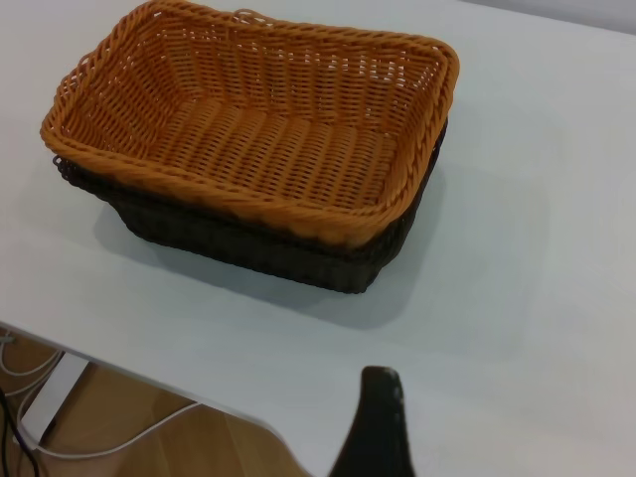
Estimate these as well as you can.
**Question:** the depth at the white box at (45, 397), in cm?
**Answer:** I'd say 133.5 cm.

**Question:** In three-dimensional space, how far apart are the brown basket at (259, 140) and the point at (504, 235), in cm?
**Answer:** About 24.1 cm apart.

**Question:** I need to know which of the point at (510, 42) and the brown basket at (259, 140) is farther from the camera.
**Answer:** The point at (510, 42) is the farther one.

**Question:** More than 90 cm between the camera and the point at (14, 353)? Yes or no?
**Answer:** yes

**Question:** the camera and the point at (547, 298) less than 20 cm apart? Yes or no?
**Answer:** no

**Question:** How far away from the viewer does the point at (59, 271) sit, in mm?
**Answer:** It's roughly 559 mm from the lens.

